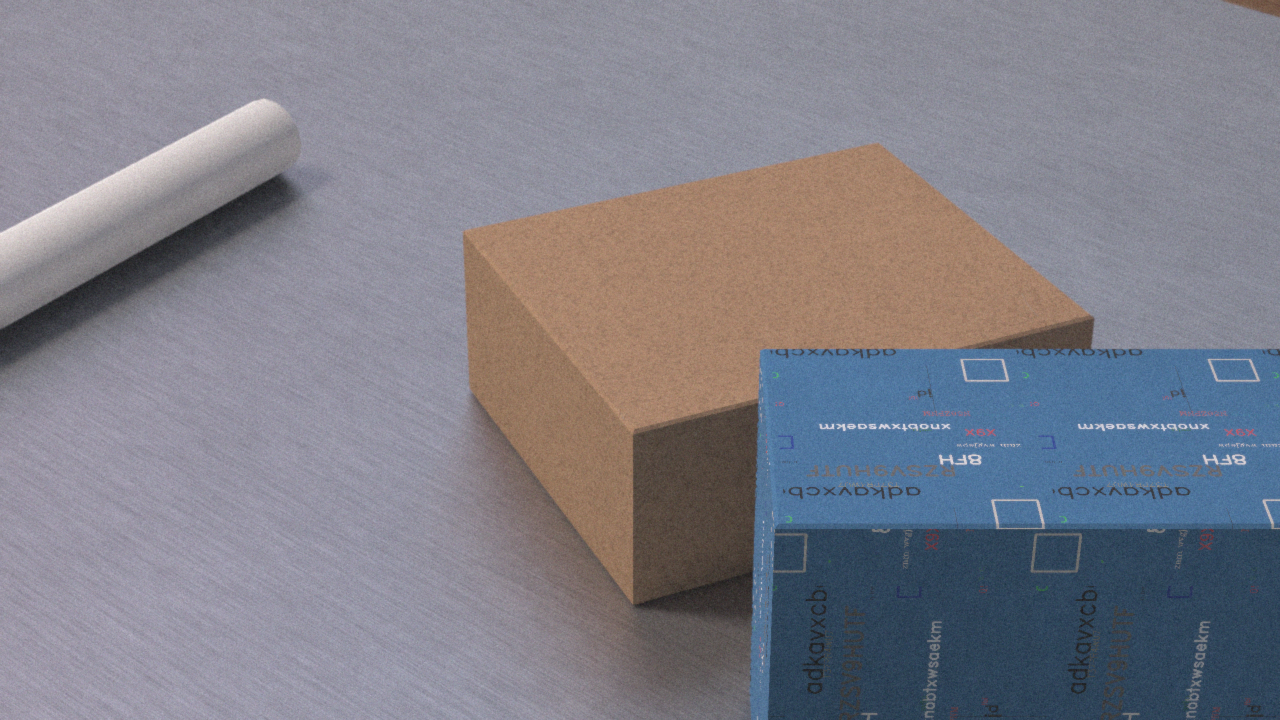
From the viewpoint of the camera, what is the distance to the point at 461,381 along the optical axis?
0.69 meters

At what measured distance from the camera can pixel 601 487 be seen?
1.984 feet

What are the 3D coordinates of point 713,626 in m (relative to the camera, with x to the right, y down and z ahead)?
(0.018, 0.066, 0.596)

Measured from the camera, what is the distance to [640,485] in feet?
1.92

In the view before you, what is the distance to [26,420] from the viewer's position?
677 mm

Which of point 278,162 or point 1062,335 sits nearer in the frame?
point 1062,335

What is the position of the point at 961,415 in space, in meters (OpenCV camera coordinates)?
(0.067, 0.012, 0.500)

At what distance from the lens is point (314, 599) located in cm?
60.6

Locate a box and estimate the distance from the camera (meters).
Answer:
(684, 320), 0.620 meters

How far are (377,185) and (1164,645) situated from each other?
0.39m

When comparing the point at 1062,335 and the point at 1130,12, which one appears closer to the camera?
the point at 1062,335

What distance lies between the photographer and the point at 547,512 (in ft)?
2.09

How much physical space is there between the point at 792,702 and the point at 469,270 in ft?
0.70

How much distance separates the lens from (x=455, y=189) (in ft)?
2.62

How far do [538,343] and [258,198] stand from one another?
0.657 ft

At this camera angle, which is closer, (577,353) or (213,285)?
(577,353)

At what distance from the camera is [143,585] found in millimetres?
611

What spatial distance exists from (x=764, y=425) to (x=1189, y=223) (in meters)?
0.32
